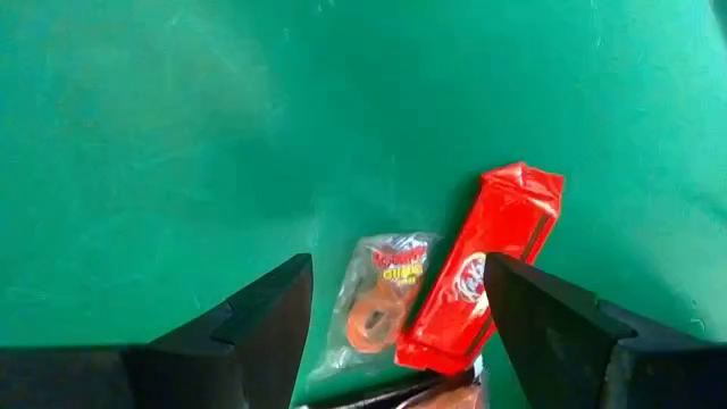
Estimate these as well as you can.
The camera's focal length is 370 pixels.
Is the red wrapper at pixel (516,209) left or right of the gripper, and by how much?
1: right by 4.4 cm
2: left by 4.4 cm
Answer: 1: right by 4.4 cm
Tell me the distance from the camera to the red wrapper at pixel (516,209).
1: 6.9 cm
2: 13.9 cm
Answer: 2: 13.9 cm
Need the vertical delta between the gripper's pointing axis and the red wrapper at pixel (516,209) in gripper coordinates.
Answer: up by 0.6 cm
